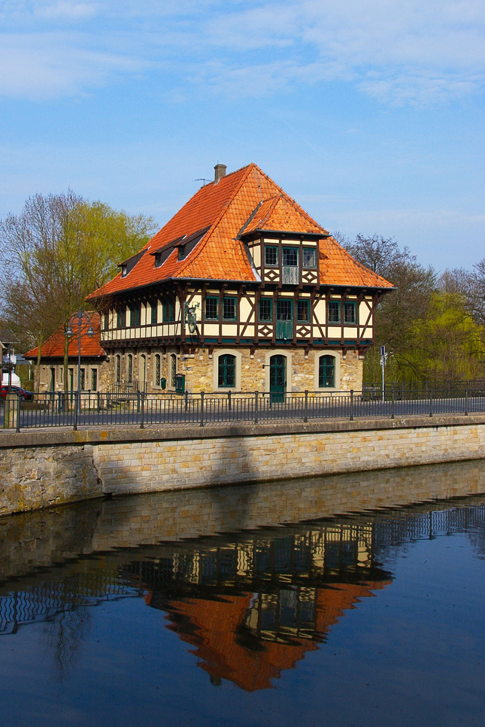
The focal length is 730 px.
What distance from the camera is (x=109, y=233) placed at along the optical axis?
47156 millimetres

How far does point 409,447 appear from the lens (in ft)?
75.6

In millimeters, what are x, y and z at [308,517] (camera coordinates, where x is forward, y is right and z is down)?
(16906, 1542, 3576)

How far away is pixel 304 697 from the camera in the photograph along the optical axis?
8320 mm

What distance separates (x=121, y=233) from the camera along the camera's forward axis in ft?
156

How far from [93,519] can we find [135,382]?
1829 cm

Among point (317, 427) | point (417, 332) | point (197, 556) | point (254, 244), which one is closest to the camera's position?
point (197, 556)

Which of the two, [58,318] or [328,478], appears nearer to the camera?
[328,478]

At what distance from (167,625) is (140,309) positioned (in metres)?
24.1

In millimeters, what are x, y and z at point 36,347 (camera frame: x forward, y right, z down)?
(43594, -12328, -989)

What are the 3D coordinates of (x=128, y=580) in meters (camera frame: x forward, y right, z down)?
(12.32, -1.92, 3.68)

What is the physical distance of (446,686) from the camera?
28.1 feet

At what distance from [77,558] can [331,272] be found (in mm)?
20902

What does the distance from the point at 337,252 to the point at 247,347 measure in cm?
664

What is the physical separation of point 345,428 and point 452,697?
13.1 metres

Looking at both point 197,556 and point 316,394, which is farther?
point 316,394

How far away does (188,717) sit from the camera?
25.6 feet

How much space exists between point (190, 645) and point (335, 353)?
22649 mm

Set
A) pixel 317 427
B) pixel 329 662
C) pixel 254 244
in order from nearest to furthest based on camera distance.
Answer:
pixel 329 662 < pixel 317 427 < pixel 254 244

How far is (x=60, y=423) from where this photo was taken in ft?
57.9

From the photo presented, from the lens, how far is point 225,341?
29.0 meters

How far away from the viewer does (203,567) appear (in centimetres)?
1302

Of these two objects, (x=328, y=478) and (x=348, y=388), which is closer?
(x=328, y=478)
